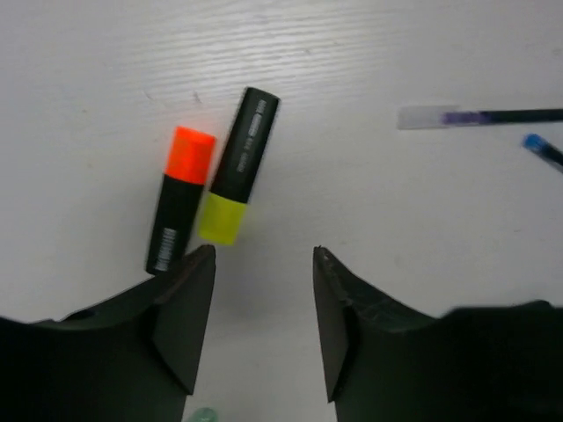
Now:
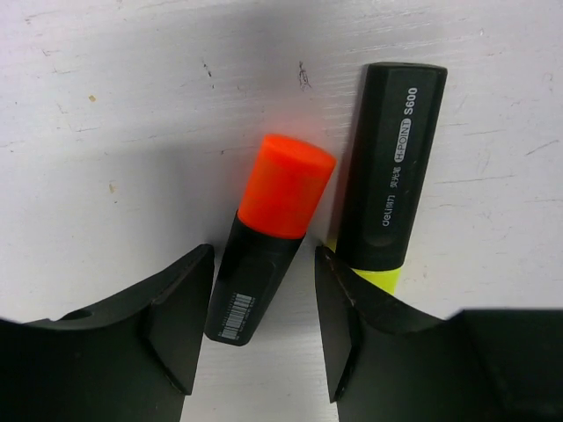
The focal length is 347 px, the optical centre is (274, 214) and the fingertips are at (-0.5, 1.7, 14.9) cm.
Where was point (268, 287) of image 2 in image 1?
[184, 221]
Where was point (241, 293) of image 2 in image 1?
[167, 227]
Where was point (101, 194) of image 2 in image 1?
[85, 167]
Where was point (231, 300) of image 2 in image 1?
[162, 234]
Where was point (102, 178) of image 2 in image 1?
[88, 156]
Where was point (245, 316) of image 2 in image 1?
[172, 248]
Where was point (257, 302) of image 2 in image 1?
[178, 235]
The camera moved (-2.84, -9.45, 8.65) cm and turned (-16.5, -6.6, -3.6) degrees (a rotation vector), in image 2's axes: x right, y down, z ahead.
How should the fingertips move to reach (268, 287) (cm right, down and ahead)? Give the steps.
In image 1: (184, 221)
Lens distortion: small
Without the rotation = (184, 221) rotated by (16.5, 6.6, 3.6) degrees = (226, 115)
Parallax in y = 115 - 287 = -172 px
Pixels from centre = 115 - 214 = -99 px
Depth = (focal length × move down - pixels from centre × move ahead) / parallax = (347 × (-9.45) - (-99) × 8.65) / (-172) = (-3279.15 - (-856.35)) / (-172) = -2422.8 / (-172) = 14.1 cm
Right of the camera = (x - centre x) × depth / focal length = (268 - 274) × 14.1 / 347 = -0.2 cm
Down from the camera = (y - centre y) × depth / focal length = (287 - 214) × 14.1 / 347 = 3.0 cm
Offset = (right, down, depth) - fingertips = (-0.2, 3.0, 14.1) - (-0.5, 1.7, 14.9) = (0.3, 1.3, -0.8) cm
Is that point where the fingertips would close? yes
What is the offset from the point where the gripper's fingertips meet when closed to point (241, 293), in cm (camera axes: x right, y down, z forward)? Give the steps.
In image 1: (167, 227)
Lens distortion: small
Without the rotation = (167, 227) rotated by (16.5, 6.6, 3.6) degrees = (209, 121)
Parallax in y = 121 - 293 = -172 px
Pixels from centre = 121 - 214 = -93 px
Depth = (focal length × move down - pixels from centre × move ahead) / parallax = (347 × (-9.45) - (-93) × 8.65) / (-172) = (-3279.15 - (-804.45)) / (-172) = -2474.7 / (-172) = 14.4 cm
Right of the camera = (x - centre x) × depth / focal length = (241 - 274) × 14.4 / 347 = -1.4 cm
Down from the camera = (y - centre y) × depth / focal length = (293 - 214) × 14.4 / 347 = 3.3 cm
Offset = (right, down, depth) - fingertips = (-1.4, 3.3, 14.4) - (-0.5, 1.7, 14.9) = (-0.9, 1.6, -0.5) cm
Is that point where the fingertips would close? yes
